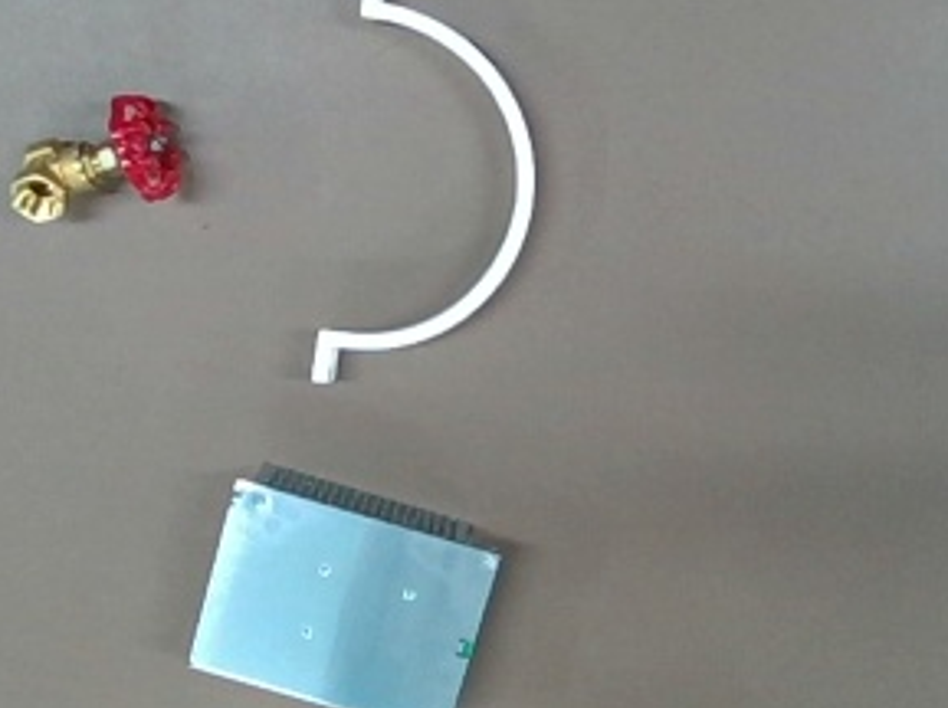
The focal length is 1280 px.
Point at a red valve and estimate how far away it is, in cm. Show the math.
Location: (139, 129)
Edge pixels: (123, 97), (171, 193)
Apparent size = √((171 − 123)² + (193 − 97)²) = 107 px
Real size ≈ 4.9 cm
Depth = focal length × real size / apparent size = 1280 × 4.9 / 107 = 58.6 cm
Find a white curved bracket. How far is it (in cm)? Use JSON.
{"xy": [382, 11], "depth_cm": 58.0}
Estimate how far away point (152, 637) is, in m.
0.651
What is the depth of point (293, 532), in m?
0.603
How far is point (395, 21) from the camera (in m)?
0.602
